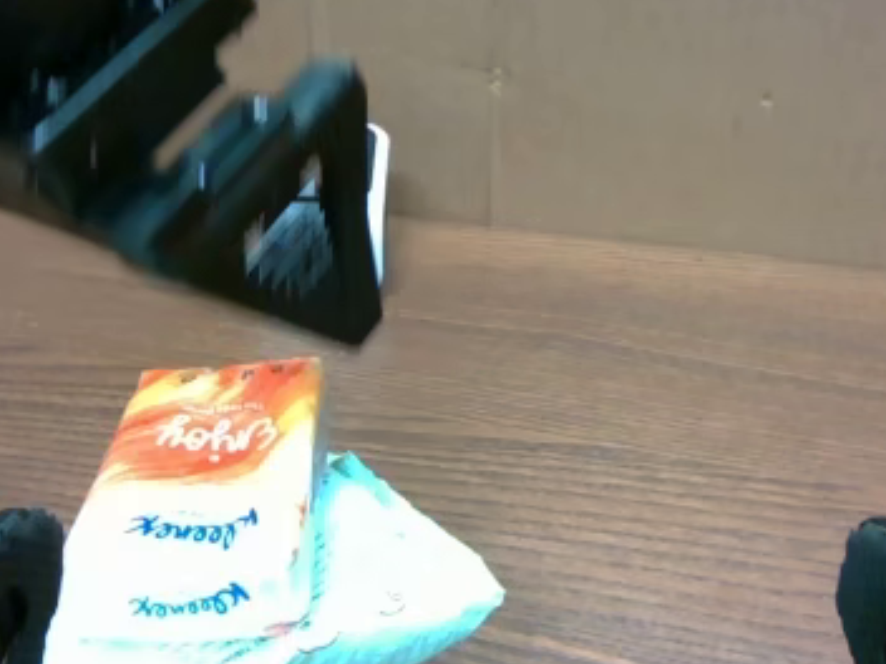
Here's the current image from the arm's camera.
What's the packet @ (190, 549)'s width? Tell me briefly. Measured across, the packet @ (190, 549) comes to 5.1 cm.
